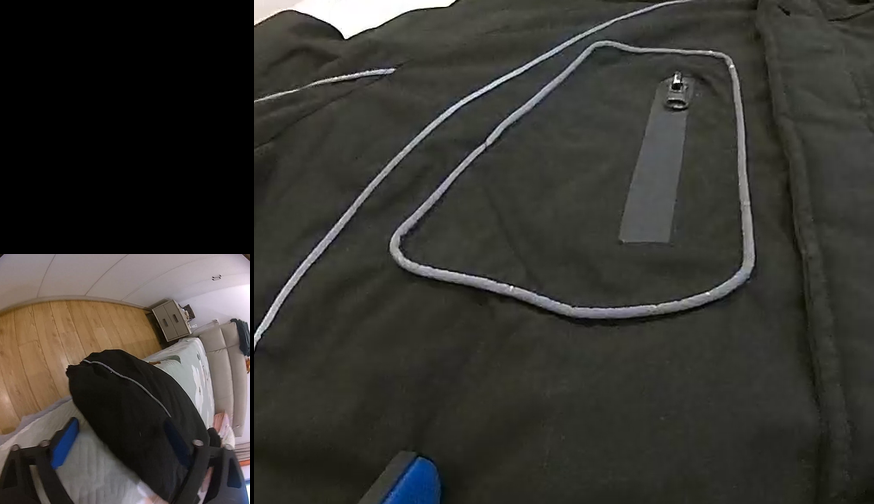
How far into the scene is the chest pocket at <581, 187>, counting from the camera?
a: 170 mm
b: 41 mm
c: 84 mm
a

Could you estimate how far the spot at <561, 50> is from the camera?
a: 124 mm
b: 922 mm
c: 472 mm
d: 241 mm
d

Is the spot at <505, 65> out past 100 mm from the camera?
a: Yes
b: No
a

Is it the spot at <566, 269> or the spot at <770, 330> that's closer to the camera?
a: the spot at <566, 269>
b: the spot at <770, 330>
b

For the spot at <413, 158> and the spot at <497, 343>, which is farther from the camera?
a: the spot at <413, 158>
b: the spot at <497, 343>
a

